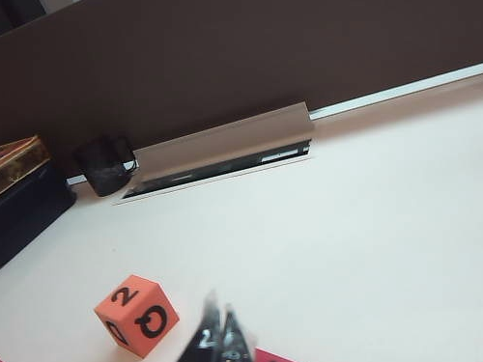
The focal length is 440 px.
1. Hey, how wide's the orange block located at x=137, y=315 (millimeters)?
around 70 mm
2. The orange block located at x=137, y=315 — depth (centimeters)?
around 42.7 cm
